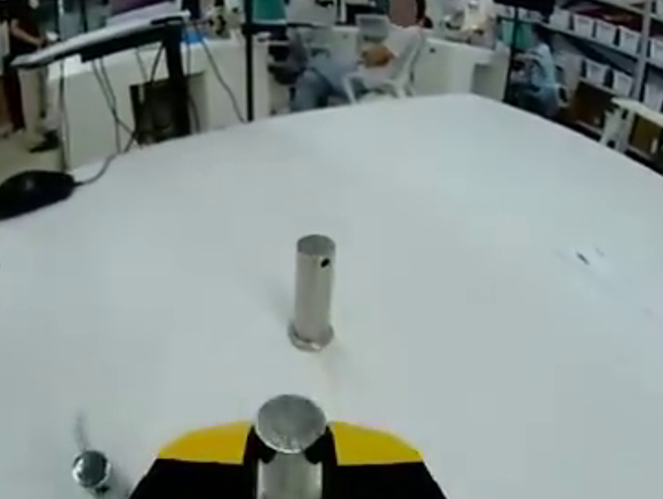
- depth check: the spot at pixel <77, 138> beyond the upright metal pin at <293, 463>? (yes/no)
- yes
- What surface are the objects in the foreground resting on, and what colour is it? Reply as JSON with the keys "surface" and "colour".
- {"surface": "table", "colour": "white"}
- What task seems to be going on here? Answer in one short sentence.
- The gripper seems to be picking up or placing metal pins.
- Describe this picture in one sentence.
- A black and yellow gripper holds a metal pin above a white table where another metal pin stands upright, with people and shelves in the background.
